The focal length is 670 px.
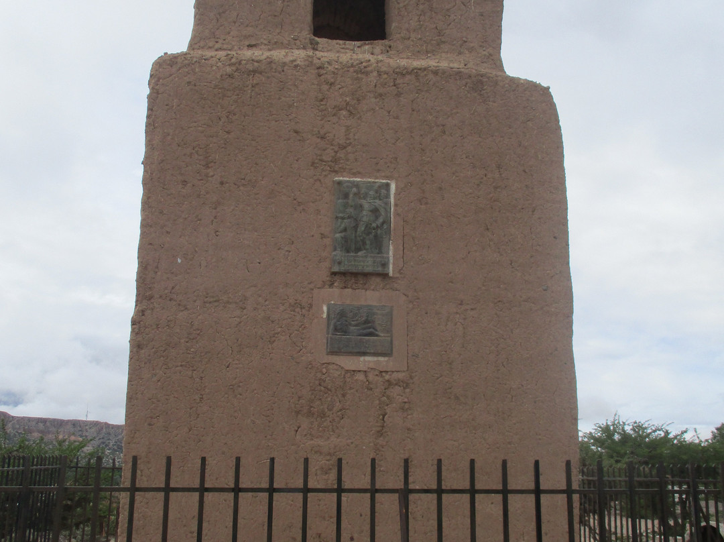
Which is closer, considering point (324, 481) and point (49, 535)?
point (324, 481)

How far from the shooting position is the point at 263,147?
15.3 feet

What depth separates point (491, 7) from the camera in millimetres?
5395

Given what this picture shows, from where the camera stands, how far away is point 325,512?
4137 mm

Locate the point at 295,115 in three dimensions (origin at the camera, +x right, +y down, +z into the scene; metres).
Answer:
(-0.47, -1.11, 4.76)

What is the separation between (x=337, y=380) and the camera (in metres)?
4.34

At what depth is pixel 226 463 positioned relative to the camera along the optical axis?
4156 mm

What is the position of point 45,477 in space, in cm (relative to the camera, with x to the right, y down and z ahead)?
(-281, 183, 591)

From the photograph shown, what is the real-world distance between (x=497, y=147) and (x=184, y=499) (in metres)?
3.21

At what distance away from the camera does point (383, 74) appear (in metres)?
4.93

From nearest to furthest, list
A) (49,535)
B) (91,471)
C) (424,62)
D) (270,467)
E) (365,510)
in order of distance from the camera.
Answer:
(270,467) → (365,510) → (424,62) → (49,535) → (91,471)

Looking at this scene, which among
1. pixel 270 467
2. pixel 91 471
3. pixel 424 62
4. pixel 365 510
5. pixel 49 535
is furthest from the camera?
pixel 91 471

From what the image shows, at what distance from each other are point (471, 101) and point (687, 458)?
12873 mm

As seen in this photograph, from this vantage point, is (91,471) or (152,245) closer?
(152,245)

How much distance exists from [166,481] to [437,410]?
6.02 ft

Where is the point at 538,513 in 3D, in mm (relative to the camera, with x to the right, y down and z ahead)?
(891, 1223, 3357)

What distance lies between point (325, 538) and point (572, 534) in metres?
1.51

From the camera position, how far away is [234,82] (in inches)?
189

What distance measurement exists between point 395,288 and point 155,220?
169cm

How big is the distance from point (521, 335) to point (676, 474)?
2.40 meters

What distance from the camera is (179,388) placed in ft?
13.9

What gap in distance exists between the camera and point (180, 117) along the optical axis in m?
4.73

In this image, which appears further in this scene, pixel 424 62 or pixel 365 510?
pixel 424 62
